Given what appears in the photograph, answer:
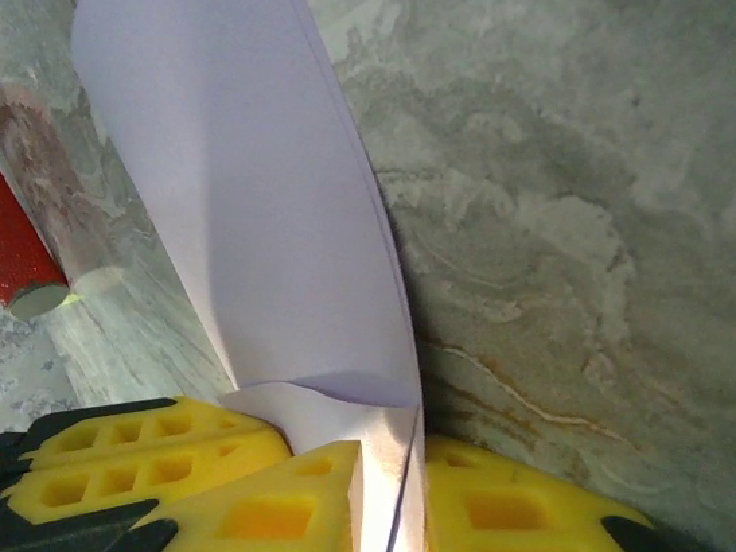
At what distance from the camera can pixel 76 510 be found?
0.12 m

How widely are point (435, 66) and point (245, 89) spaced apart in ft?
0.15

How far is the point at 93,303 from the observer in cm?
31.5

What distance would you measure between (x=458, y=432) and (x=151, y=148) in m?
0.11

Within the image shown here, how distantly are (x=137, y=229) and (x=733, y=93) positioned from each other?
18.2 cm

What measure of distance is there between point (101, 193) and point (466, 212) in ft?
0.60

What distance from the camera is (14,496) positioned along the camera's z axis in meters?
0.12

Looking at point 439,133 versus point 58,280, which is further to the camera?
point 58,280

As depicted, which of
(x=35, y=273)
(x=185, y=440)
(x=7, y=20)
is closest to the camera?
(x=185, y=440)

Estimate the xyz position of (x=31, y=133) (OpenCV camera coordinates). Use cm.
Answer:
(-17.3, -7.3, 27.1)

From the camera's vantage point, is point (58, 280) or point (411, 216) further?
point (58, 280)

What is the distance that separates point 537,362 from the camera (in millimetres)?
68

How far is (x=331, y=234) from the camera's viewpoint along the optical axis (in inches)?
3.64

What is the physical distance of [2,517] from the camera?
0.12 meters

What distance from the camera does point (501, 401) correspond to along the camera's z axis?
0.08 meters

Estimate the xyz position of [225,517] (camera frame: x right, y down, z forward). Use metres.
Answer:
(-0.018, 0.031, 0.068)

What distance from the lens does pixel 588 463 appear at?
0.07 metres

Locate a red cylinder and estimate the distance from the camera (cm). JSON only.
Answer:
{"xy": [0, 230], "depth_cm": 35.5}
